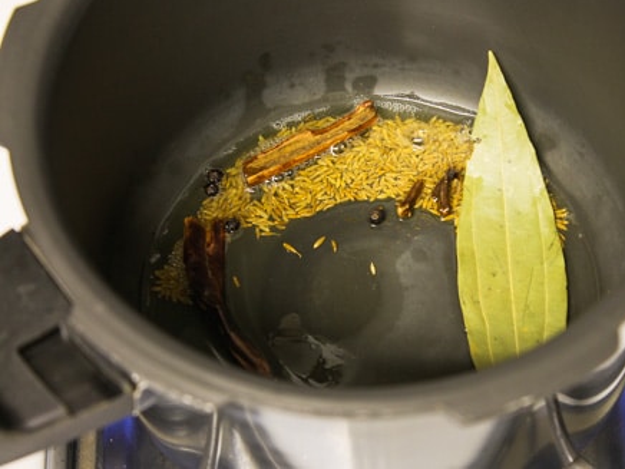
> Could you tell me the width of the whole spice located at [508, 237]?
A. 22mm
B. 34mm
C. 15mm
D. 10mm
B
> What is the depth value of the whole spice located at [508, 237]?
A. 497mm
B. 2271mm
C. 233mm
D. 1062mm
A
